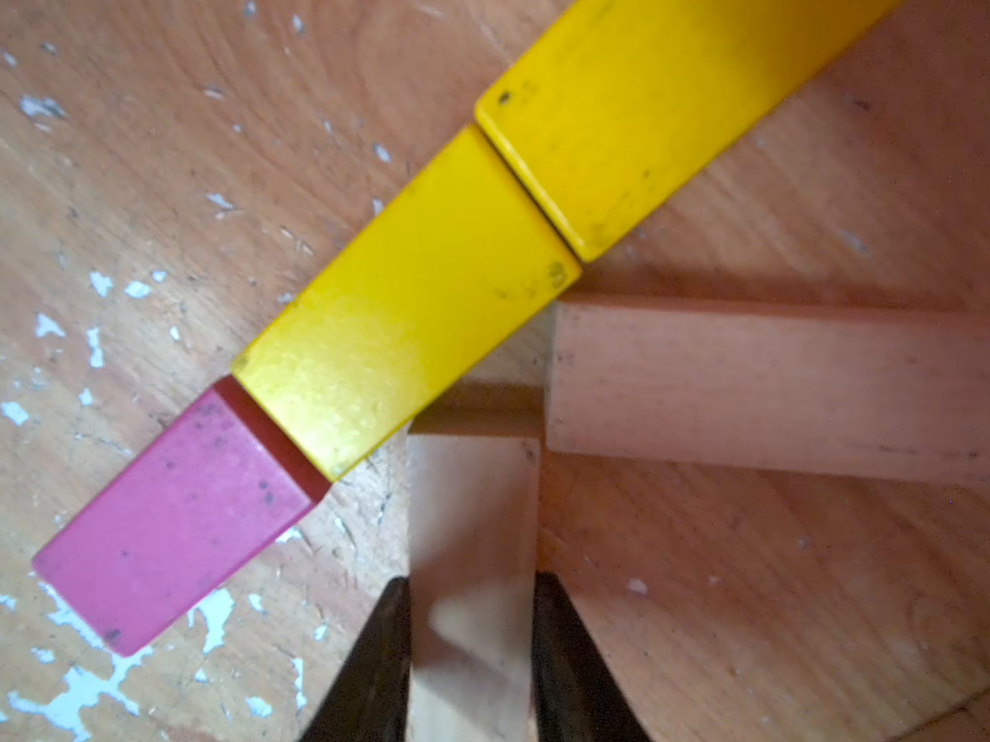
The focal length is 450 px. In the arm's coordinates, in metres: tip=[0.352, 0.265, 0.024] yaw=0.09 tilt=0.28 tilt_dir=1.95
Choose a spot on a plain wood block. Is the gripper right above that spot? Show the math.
Plain wood block: pixel (470, 452)
Going straight down, the gripper lands at: (477, 602)
Offset right in the image ~ -0.001 m
Offset up in the image ~ 0.034 m
Image right, in the arm's axes = (cos(yaw), sin(yaw)) = (cos(0.09), sin(0.09)) = (0.996, 0.090)
Image up, in the arm's axes = (-sin(yaw), cos(yaw)) = (-0.090, 0.996)
Move = offset right * image right + offset up * image up = -0.001 * (0.996, 0.090) + 0.034 * (-0.090, 0.996) = (-0.004, 0.034) m
Target = tip + move = (0.352, 0.265) + (-0.004, 0.034) = (0.348, 0.299) m
Length of the move = sqrt((-0.004)**2 + 0.034**2) = 0.034 m
Lined up (within 0.02 m)? 0.034 >= 0.02, so no
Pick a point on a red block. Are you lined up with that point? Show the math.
Red block: pixel (223, 483)
Going straight down, the gripper lands at: (477, 602)
Offset right in the image ~ -0.047 m
Offset up in the image ~ 0.027 m
Image right, in the arm's axes = (cos(yaw), sin(yaw)) = (cos(0.09), sin(0.09)) = (0.996, 0.090)
Image up, in the arm's axes = (-sin(yaw), cos(yaw)) = (-0.090, 0.996)
Move = offset right * image right + offset up * image up = -0.047 * (0.996, 0.090) + 0.027 * (-0.090, 0.996) = (-0.049, 0.023) m
Target = tip + move = (0.352, 0.265) + (-0.049, 0.023) = (0.303, 0.288) m
Length of the move = sqrt((-0.049)**2 + 0.023**2) = 0.054 m
Lined up (within 0.02 m)? 0.054 >= 0.02, so no
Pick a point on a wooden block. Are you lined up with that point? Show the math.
Wooden block: pixel (461, 261)
Going straight down, the gripper lands at: (477, 602)
Offset right in the image ~ -0.002 m
Offset up in the image ~ 0.065 m
Image right, in the arm's axes = (cos(yaw), sin(yaw)) = (cos(0.09), sin(0.09)) = (0.996, 0.090)
Image up, in the arm's axes = (-sin(yaw), cos(yaw)) = (-0.090, 0.996)
Move = offset right * image right + offset up * image up = -0.002 * (0.996, 0.090) + 0.065 * (-0.090, 0.996) = (-0.008, 0.065) m
Target = tip + move = (0.352, 0.265) + (-0.008, 0.065) = (0.344, 0.330) m
Length of the move = sqrt((-0.008)**2 + 0.065**2) = 0.065 m
Lined up (within 0.02 m)? 0.065 >= 0.02, so no
